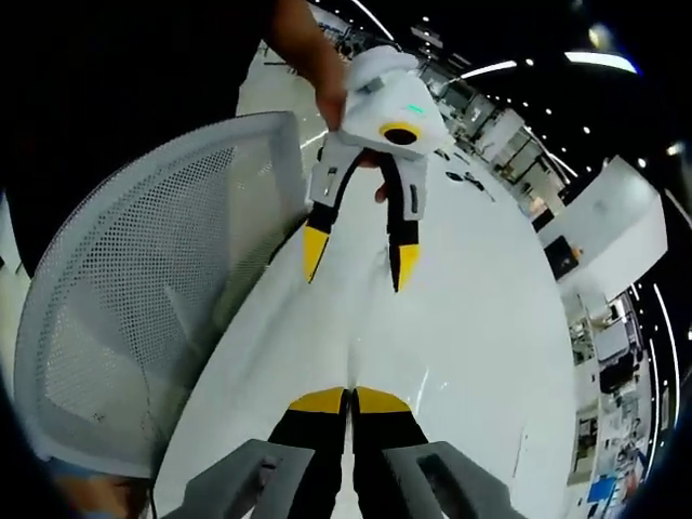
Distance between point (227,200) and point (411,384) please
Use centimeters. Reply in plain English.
In the real scene, point (227,200) and point (411,384) are separated by 32.3 centimeters, point to point.
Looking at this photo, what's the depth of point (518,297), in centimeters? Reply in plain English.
Relative to the camera, point (518,297) sits at a depth of 54.4 centimeters.
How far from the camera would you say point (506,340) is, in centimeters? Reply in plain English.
The depth of point (506,340) is 41.8 centimeters.
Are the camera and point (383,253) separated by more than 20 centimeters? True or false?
true
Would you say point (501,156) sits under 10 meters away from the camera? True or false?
true
